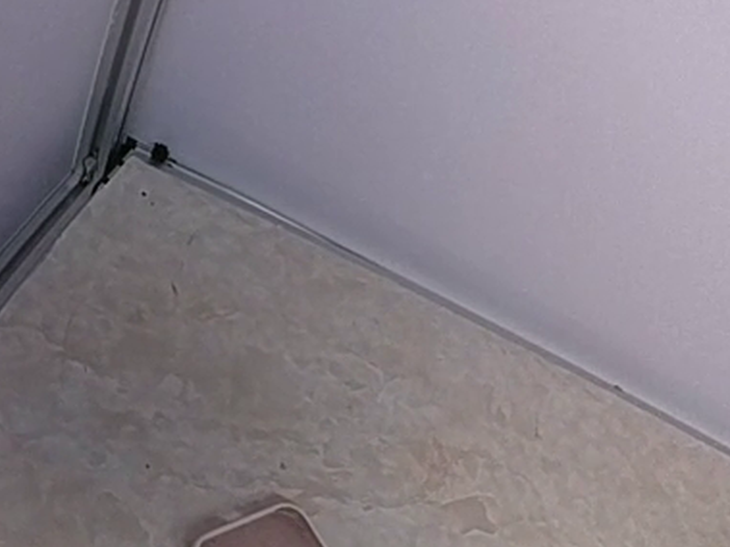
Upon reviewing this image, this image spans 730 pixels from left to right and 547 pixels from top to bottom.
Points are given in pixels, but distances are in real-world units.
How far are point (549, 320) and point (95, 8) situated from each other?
455mm

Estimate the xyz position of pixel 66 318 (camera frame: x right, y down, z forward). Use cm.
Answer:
(-18.4, 2.7, 39.2)

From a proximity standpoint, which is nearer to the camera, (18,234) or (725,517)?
(18,234)

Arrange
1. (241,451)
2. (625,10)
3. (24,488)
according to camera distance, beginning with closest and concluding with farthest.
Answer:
1. (24,488)
2. (241,451)
3. (625,10)

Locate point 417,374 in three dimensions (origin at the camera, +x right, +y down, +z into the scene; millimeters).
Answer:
(39, 75, 504)

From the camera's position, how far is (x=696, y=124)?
1.562ft

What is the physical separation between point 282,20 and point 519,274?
288 mm

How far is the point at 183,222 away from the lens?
50.0 cm

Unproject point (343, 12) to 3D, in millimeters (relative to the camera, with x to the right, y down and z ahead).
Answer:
(-12, -187, 466)

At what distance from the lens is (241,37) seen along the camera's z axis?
1.596ft

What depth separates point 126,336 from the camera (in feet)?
1.327

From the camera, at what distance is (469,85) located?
488mm

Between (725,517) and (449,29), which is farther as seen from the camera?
(725,517)

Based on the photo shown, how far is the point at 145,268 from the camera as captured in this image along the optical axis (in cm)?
45.1

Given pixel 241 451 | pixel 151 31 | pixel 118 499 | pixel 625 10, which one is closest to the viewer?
pixel 118 499

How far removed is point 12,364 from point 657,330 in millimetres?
535

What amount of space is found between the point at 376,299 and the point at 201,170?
0.609 ft

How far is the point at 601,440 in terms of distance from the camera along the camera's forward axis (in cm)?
55.6

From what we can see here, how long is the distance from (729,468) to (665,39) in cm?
43.8

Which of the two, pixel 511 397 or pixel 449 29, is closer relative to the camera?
pixel 449 29

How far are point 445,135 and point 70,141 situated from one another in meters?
0.288

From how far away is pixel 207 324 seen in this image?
44.2 cm

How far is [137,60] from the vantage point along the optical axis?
18.84 inches
